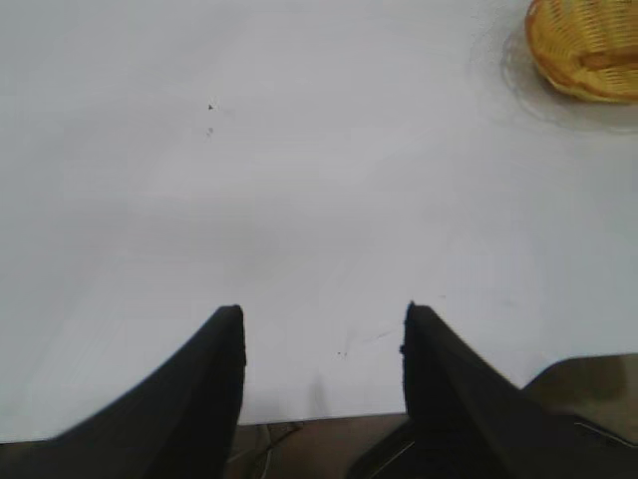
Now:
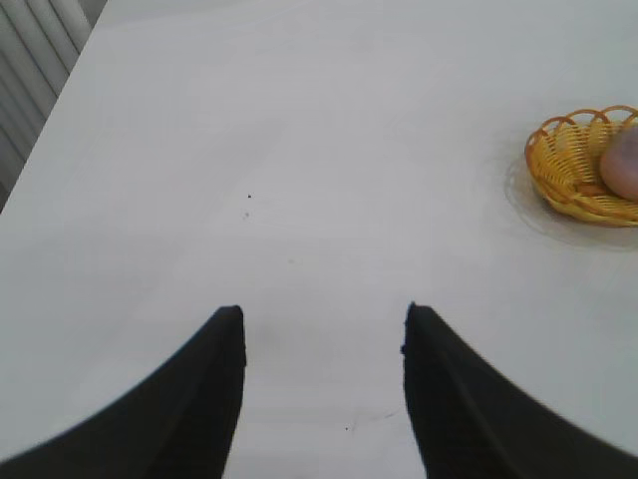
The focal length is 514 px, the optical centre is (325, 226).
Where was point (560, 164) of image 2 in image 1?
[565, 31]
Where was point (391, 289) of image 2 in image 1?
[376, 201]
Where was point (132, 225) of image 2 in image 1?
[82, 151]
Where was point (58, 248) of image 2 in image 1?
[5, 187]
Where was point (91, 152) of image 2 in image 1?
[20, 65]
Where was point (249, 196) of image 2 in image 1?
[210, 107]
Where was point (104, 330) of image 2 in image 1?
[72, 275]
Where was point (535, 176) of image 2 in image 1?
[536, 54]
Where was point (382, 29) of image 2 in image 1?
out of view
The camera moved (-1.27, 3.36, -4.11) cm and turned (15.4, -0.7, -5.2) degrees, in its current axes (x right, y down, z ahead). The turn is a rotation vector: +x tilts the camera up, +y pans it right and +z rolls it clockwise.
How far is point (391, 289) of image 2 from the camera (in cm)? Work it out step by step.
Match in image 1: (376, 201)
Lens distortion: small
With the camera's turn undone = (376, 201) rotated by (-15.4, 0.7, 5.2) degrees = (379, 346)
Shift in y = 346 - 289 = 57 px
Pixels from centre = 346 - 226 = 120 px
Depth = (focal length * move down - pixels from centre * move ahead) / shift = (514 * 3.36 - 120 * (-4.11)) / 57 = (1727.04 - (-493.2)) / 57 = 2220.24 / 57 = 39.0 cm
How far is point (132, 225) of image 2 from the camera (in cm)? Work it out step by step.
Match in image 1: (82, 151)
Lens distortion: small
With the camera's turn undone = (82, 151) rotated by (-15.4, 0.7, 5.2) degrees = (93, 269)
Shift in y = 269 - 225 = 44 px
Pixels from centre = 269 - 226 = 43 px
Depth = (focal length * move down - pixels from centre * move ahead) / shift = (514 * 3.36 - 43 * (-4.11)) / 44 = (1727.04 - (-176.73)) / 44 = 1903.77 / 44 = 43.3 cm
